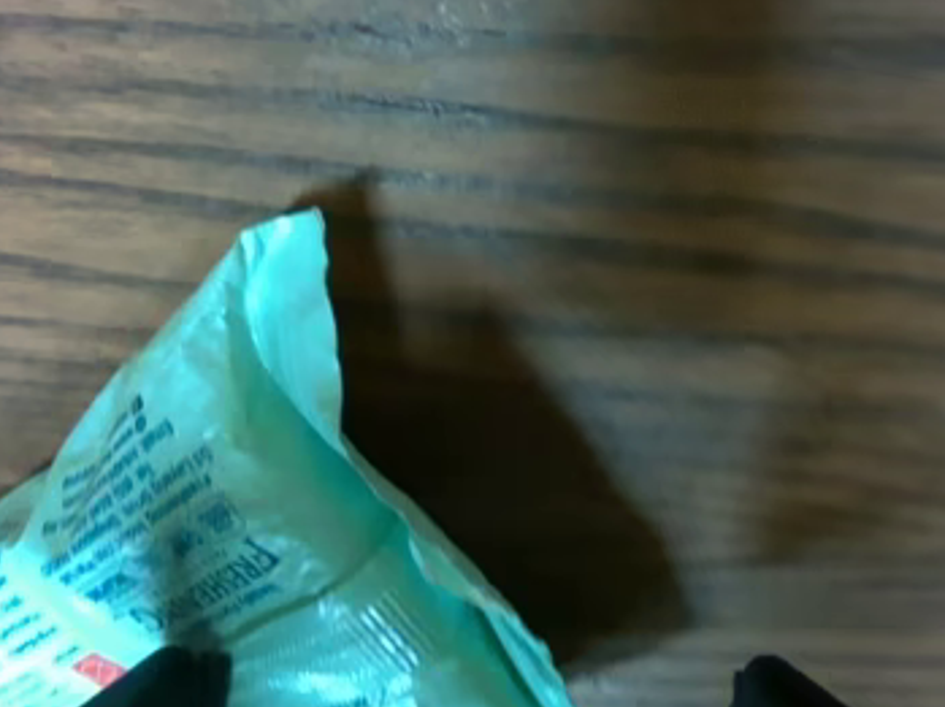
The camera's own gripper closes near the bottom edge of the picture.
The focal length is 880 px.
**In image terms, is the pale green soft-plastic wipes pack at 209,529 left of the end effector? True or false?**
true

